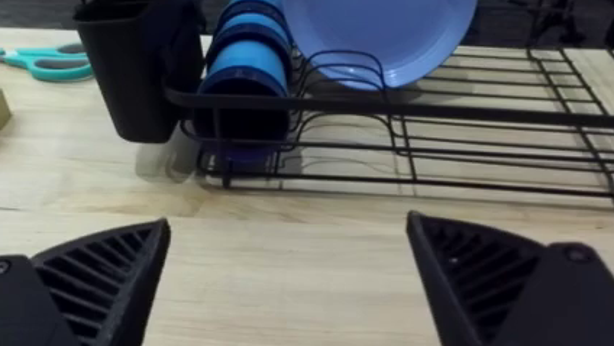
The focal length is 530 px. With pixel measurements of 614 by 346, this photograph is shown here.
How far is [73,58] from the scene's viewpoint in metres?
0.56

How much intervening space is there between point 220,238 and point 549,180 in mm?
278

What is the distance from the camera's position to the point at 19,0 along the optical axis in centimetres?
282.3

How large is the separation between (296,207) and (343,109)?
97mm

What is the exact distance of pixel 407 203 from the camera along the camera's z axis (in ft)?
1.39

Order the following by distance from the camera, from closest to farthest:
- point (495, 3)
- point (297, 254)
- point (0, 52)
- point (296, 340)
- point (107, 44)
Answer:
point (296, 340) < point (107, 44) < point (297, 254) < point (0, 52) < point (495, 3)

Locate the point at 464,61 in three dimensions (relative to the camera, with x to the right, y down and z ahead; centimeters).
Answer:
(17.9, -12.8, 61.7)

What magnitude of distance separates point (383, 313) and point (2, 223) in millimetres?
286

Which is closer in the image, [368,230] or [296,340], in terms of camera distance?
[296,340]

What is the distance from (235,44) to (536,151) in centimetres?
28.2

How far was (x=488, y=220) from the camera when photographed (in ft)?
1.36

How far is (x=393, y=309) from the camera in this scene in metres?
0.35

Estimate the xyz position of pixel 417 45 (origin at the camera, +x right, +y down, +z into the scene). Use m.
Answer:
(0.106, -0.123, 0.517)

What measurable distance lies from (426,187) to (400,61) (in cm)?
14.5

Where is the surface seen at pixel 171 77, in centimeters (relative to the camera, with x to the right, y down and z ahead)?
(-10.2, -7.2, 39.5)

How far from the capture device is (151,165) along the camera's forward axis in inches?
17.65

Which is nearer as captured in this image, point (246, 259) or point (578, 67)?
point (246, 259)

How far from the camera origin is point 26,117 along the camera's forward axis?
495mm

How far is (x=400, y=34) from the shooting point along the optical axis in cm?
51.6

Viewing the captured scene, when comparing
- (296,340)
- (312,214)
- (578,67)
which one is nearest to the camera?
(296,340)

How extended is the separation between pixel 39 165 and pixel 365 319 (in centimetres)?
30.2

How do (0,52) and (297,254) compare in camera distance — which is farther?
(0,52)

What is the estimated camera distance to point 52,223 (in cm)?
39.0
